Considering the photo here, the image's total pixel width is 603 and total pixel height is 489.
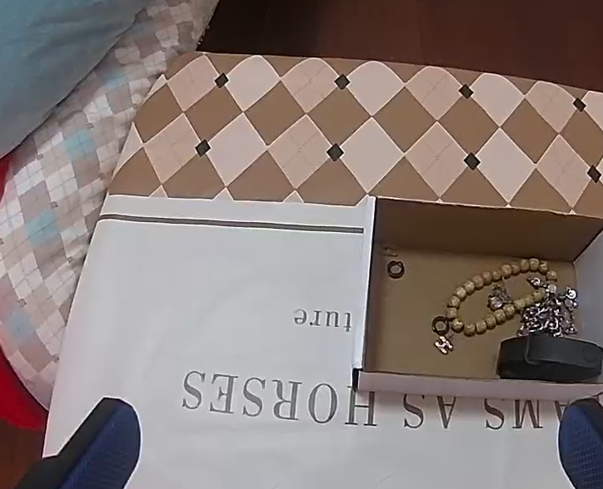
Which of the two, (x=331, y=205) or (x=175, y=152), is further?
(x=175, y=152)

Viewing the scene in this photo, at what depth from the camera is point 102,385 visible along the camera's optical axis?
14.54 inches

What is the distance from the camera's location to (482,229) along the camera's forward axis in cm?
35.3

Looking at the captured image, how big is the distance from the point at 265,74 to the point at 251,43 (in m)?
0.732

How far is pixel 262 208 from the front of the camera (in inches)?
16.69

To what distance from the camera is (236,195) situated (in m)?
0.431

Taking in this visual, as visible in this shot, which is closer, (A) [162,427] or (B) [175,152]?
(A) [162,427]

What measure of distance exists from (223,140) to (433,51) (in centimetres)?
82.5

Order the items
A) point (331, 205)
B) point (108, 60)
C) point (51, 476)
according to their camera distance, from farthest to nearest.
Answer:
point (108, 60), point (331, 205), point (51, 476)

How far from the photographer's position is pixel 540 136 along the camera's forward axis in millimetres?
435

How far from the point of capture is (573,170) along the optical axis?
41.7 centimetres

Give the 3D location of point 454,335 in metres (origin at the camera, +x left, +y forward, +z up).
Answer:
(-0.112, 0.362, -0.068)

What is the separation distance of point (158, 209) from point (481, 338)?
0.286m

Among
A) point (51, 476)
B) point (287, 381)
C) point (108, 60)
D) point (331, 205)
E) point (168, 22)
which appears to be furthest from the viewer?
point (168, 22)

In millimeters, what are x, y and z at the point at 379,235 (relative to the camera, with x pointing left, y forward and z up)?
(-59, 382, 7)

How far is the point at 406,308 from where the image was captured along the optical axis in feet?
1.229

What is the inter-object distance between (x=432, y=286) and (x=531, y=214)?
0.095 meters

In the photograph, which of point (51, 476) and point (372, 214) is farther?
point (372, 214)

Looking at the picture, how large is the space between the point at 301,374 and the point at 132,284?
15.7 centimetres

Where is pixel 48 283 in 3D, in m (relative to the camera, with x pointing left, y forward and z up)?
(0.218, 0.401, -0.032)

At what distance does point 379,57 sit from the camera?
1099 mm

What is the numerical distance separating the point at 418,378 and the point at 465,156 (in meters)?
0.223

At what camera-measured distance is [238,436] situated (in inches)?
13.59
